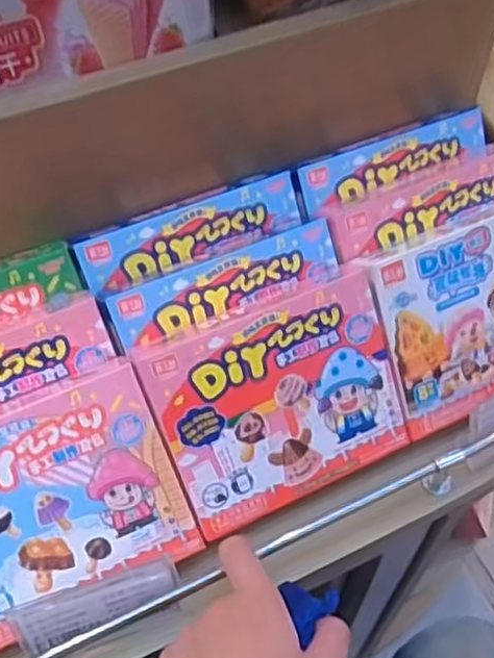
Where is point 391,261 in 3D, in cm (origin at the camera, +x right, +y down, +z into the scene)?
(9.1, -4.2, 46.8)

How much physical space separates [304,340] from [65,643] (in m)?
0.232

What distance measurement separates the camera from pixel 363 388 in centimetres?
47.5

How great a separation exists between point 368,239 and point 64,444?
9.27 inches

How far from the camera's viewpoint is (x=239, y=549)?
411 mm

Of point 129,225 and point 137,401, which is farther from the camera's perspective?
point 129,225

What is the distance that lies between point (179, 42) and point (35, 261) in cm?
15.4

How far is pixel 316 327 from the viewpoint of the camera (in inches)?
17.91

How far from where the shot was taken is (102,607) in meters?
0.423

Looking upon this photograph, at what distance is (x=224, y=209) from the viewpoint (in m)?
0.495

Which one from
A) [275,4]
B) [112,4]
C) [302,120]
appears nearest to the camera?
[112,4]

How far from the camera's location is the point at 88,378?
16.91 inches

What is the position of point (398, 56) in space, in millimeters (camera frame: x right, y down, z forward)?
(108, -193, 541)

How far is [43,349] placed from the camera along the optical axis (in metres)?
0.438

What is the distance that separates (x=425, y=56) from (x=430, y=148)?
6.6 centimetres

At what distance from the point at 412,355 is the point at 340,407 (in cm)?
6.1

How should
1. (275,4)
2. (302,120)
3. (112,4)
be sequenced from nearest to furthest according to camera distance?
(112,4) → (275,4) → (302,120)

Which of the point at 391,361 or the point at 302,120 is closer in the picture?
the point at 391,361

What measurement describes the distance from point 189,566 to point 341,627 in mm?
102

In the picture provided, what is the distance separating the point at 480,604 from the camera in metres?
1.045

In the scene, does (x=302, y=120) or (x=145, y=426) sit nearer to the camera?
(x=145, y=426)

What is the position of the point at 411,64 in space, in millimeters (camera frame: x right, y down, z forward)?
(118, -190, 546)

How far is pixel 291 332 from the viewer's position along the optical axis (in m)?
0.450
